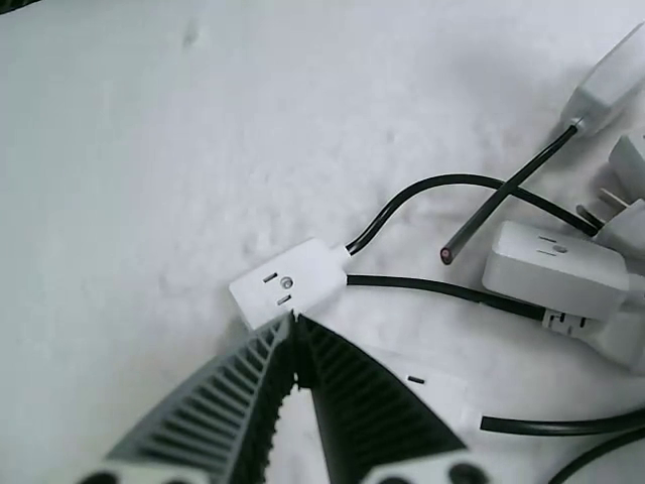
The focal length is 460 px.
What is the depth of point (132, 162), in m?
0.253
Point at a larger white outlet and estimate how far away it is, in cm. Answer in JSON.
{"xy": [559, 268], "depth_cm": 16.0}
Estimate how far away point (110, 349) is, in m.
0.216
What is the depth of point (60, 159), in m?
0.267
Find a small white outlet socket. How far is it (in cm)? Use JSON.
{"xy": [289, 282], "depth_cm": 18.4}
